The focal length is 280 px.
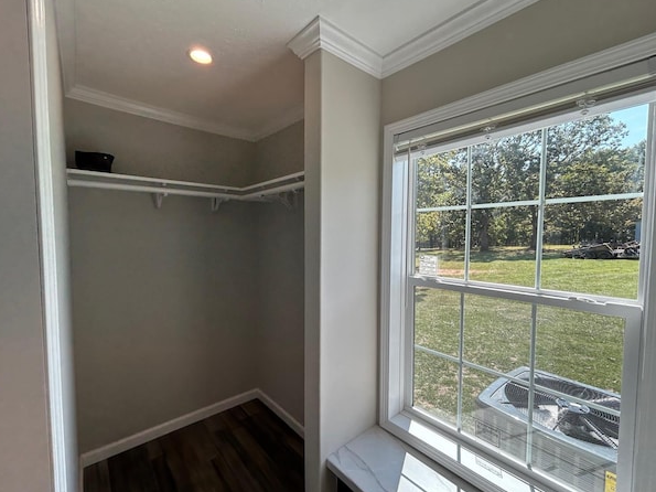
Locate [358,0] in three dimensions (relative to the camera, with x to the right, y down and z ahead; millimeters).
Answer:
(115, -930, 1077)

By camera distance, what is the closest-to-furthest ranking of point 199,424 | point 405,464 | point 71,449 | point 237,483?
point 71,449
point 405,464
point 237,483
point 199,424

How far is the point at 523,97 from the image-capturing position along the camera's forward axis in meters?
1.08

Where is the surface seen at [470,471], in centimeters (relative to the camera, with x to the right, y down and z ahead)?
(61, 98, 122)

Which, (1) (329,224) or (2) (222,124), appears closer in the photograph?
(1) (329,224)

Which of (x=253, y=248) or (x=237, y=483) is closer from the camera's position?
(x=237, y=483)

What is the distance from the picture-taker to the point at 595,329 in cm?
101

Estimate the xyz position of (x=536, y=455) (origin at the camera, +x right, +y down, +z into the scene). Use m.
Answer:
(0.85, 0.86, 1.16)

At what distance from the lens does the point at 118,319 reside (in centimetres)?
185

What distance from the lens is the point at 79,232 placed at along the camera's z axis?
1.68m

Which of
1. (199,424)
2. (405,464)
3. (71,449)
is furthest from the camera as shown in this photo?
(199,424)

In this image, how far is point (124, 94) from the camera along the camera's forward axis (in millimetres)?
1741

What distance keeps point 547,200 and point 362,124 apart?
34.1 inches

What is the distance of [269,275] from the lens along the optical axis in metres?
2.34

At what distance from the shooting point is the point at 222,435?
205 centimetres

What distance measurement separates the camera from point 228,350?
2359mm

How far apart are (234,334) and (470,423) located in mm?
1815

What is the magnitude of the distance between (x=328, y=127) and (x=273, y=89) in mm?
698

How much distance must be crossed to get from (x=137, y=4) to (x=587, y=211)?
185 centimetres

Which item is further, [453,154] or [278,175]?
[278,175]

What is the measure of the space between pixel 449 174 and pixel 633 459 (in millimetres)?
1206

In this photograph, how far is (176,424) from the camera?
6.87ft

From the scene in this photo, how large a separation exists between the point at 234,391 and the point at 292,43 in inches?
100
